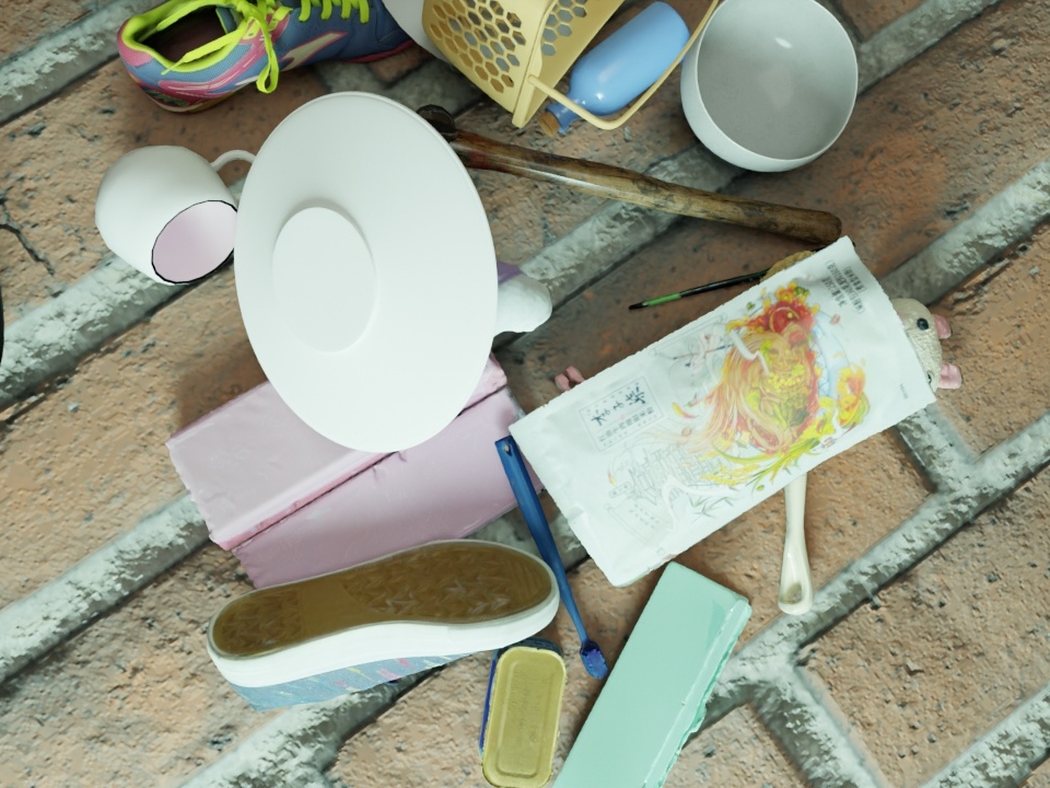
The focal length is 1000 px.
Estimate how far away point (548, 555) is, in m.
0.716
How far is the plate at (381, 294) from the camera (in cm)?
63.3
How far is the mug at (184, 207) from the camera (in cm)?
70.5
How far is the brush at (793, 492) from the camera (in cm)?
75.1
